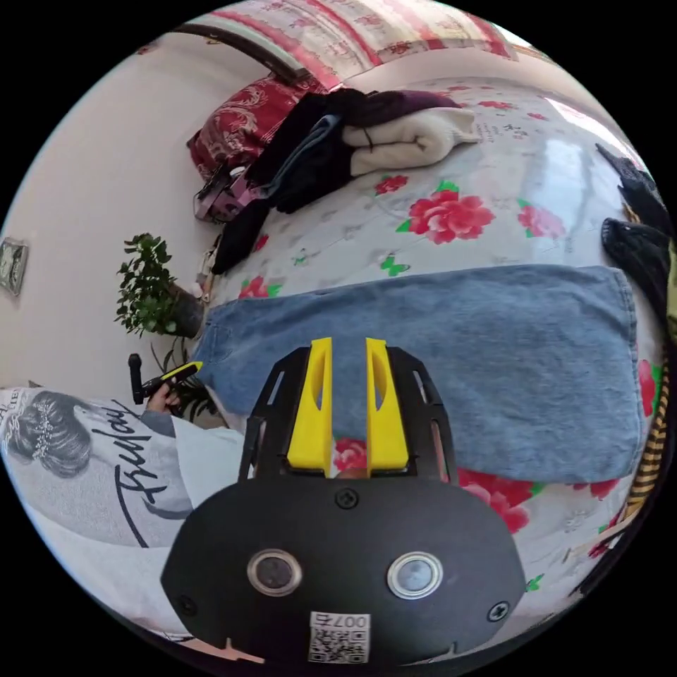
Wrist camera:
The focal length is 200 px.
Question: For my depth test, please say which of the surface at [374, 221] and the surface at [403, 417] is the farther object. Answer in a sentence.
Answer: When the surface at [374, 221] and the surface at [403, 417] are compared by camera distance, the farther is the surface at [374, 221].

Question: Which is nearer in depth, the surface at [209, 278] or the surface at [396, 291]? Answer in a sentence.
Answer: In this photo, of the surface at [209, 278] and the surface at [396, 291], the one closer to the camera is the surface at [396, 291].

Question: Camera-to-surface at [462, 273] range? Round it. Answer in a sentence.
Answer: In this image, the depth of the surface at [462, 273] is roughly 22 centimetres.

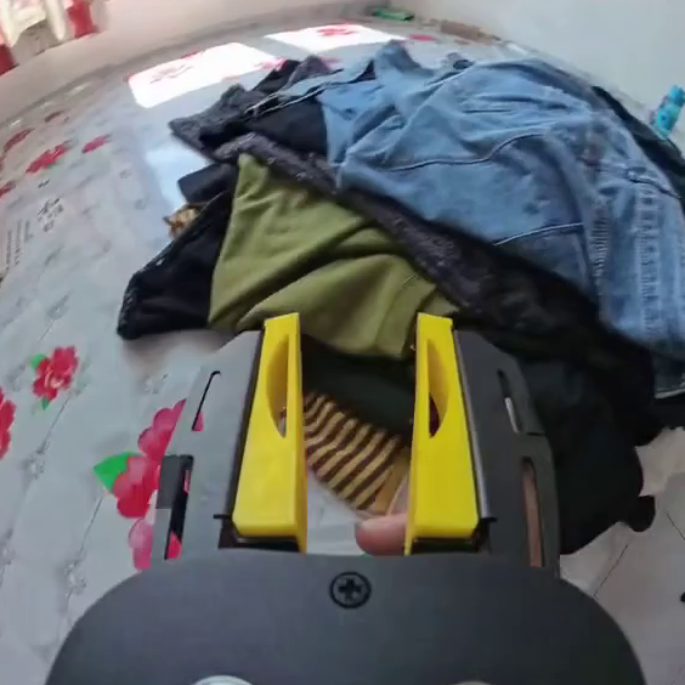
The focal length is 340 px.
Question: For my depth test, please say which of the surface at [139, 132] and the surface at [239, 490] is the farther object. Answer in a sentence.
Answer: When the surface at [139, 132] and the surface at [239, 490] are compared by camera distance, the farther is the surface at [139, 132].

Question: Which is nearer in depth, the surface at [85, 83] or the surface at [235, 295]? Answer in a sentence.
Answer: In this photo, of the surface at [85, 83] and the surface at [235, 295], the one closer to the camera is the surface at [235, 295].

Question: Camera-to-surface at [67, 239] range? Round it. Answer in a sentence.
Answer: In this image, the depth of the surface at [67, 239] is roughly 49 centimetres.

